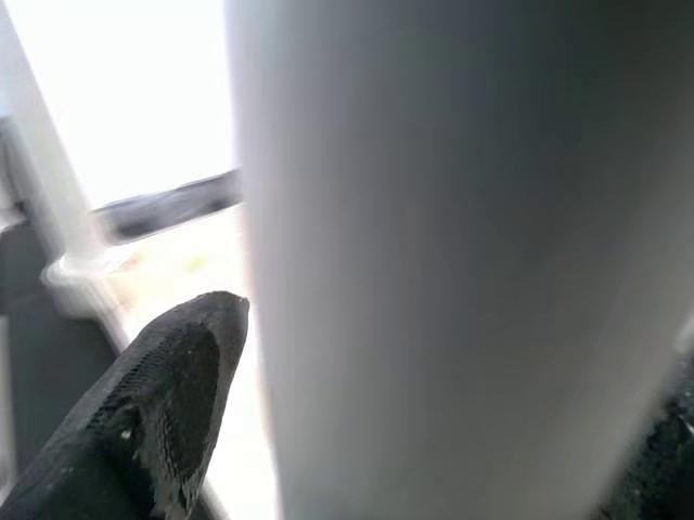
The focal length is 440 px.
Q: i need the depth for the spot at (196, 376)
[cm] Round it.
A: 7 centimeters
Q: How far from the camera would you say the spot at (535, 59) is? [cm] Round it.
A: 3 centimeters
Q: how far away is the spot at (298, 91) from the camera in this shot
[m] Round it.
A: 0.07 meters
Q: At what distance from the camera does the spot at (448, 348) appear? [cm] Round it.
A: 4 centimeters
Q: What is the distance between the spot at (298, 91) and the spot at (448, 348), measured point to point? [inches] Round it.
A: 2 inches
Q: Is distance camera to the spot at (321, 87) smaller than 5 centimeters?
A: No
